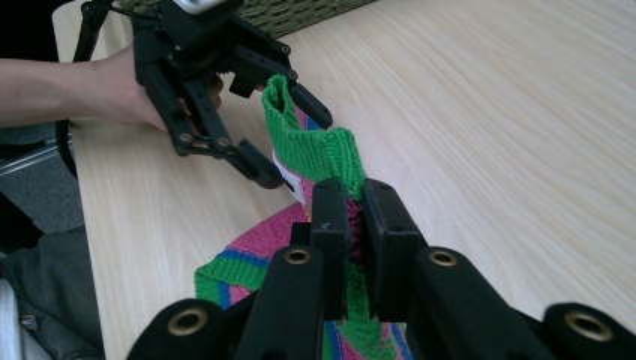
- nearer of the surface at (224, 248) and the surface at (333, 15): The surface at (224, 248).
- the surface at (504, 27) z-depth: 35.4 cm.
- camera range to the surface at (323, 162): 13.1 cm.
- viewer distance to the surface at (552, 20): 35.4 cm.
